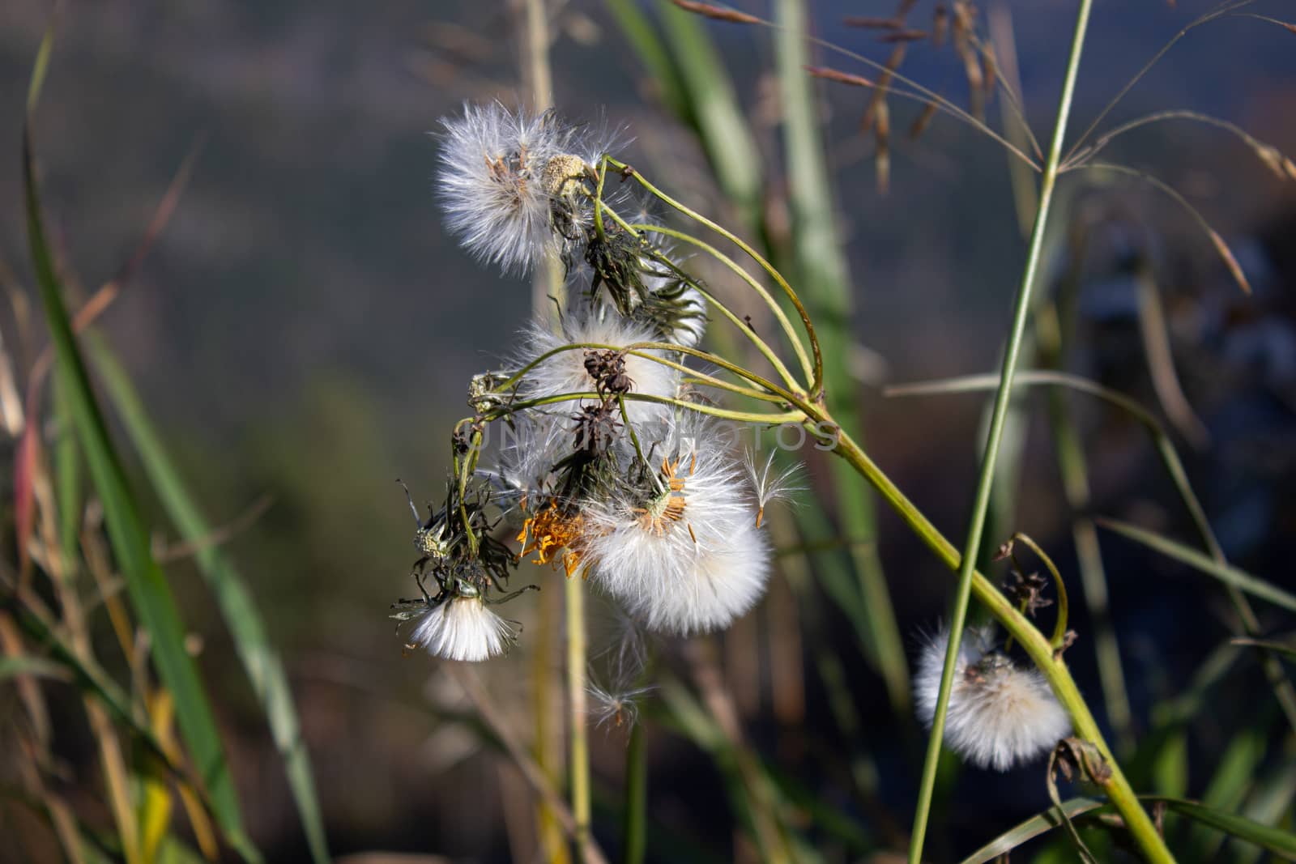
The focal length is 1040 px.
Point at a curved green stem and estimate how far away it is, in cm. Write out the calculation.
Location: (658, 399)
Endpoints: (486, 414), (805, 414)
Size in the image = 805 - 486 = 319 px
Actual size ≈ 4.4 cm
Distance from the camera = focal length * actual size / size in the image = 1040 * 4.4 / 319 = 14.3 cm
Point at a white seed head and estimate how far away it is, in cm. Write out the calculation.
Location: (680, 543)
Endpoints: (654, 628), (714, 440)
Size in the image = sqrt((714 - 654)^2 + (628 - 440)^2) = 197 px
Actual size ≈ 3.4 cm
Distance from the camera = focal length * actual size / size in the image = 1040 * 3.4 / 197 = 17.9 cm
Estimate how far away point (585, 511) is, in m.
0.17
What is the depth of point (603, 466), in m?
0.17
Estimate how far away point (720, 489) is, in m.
0.18
